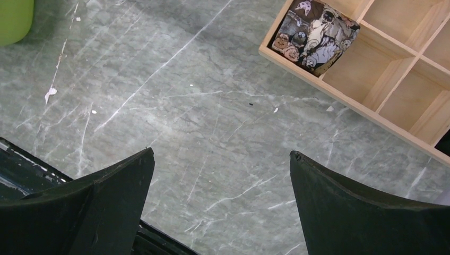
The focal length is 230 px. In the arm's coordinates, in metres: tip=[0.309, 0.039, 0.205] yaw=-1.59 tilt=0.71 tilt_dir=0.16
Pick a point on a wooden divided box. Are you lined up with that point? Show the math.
Wooden divided box: pixel (386, 79)
Spot straight below the gripper: (246, 116)
Offset right in the picture ≈ 0.176 m
Offset up in the picture ≈ 0.052 m
Picture right, in the arm's axes = (cos(yaw), sin(yaw)) = (cos(-1.59), sin(-1.59)) = (-0.019, -1.000)
Picture up, in the arm's axes = (-sin(yaw), cos(yaw)) = (1.000, -0.019)
Move = offset right × picture right + offset up × picture up = 0.176 × (-0.019, -1.000) + 0.052 × (1.000, -0.019) = (0.049, -0.177) m
Goal = tip + move = (0.309, 0.039) + (0.049, -0.177) = (0.358, -0.138) m
Distance to move = √(0.049² + (-0.177)²) = 0.184 m
Lined up (within 0.02 m)? 0.184 ≥ 0.02, so no
